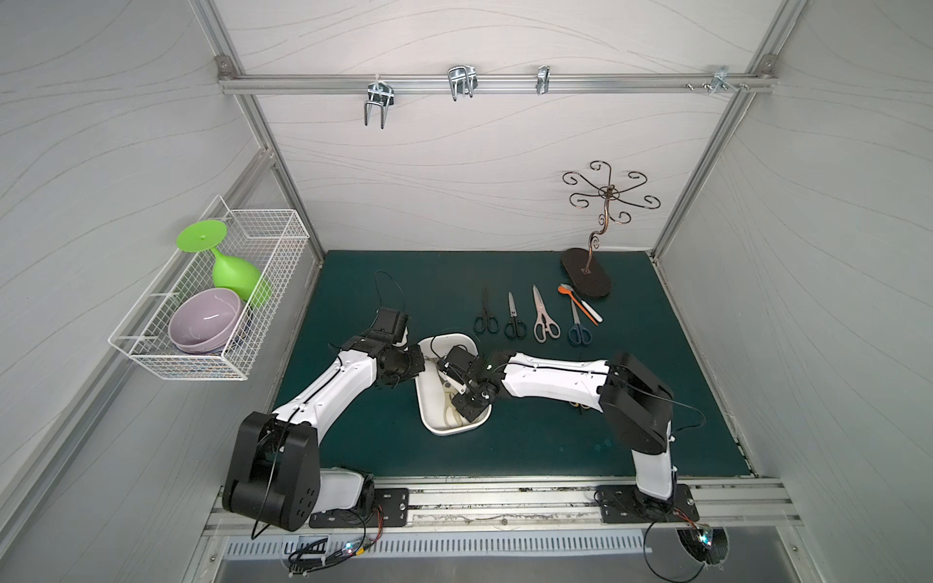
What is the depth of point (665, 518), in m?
0.664
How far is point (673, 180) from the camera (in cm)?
105.2
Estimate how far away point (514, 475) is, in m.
0.811
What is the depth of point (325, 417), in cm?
48.3
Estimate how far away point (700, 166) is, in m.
0.998
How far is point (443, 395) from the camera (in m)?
0.906
